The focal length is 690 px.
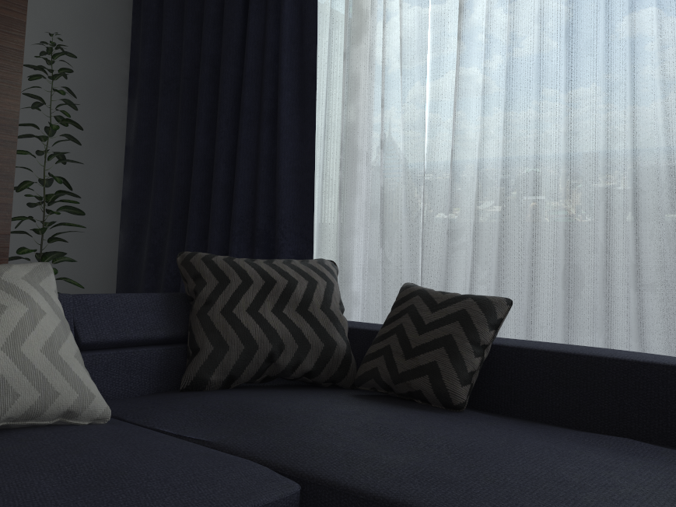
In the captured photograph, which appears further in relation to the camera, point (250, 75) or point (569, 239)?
point (250, 75)

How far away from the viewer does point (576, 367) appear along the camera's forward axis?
1.91 metres

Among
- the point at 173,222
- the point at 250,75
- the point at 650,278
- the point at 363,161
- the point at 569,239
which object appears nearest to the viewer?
the point at 650,278

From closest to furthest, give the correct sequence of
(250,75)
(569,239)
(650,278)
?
(650,278) < (569,239) < (250,75)

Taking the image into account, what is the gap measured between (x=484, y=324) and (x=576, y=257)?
73 centimetres

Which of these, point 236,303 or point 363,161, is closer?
point 236,303

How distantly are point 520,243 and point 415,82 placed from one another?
35.0 inches

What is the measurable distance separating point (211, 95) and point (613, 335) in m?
2.49

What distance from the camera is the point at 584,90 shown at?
2574mm

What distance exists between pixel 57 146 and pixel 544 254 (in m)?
2.87

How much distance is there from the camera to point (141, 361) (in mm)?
2110

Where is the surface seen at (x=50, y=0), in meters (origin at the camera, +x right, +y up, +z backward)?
(-1.68, 1.48, -3.94)

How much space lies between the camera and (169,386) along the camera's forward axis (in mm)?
2185

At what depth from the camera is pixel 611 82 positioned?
2.50 metres

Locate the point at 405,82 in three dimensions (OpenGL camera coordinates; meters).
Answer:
(0.31, 0.78, -3.08)

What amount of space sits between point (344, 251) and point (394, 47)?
3.22ft

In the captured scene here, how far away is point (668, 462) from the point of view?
154 cm

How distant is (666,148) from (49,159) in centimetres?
280

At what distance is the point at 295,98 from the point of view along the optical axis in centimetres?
346

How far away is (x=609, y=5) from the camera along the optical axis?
2.50 meters

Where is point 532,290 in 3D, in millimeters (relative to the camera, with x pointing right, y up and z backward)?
(753, -142, -2667)

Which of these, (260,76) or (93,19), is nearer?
(260,76)

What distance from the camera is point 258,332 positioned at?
85.9 inches
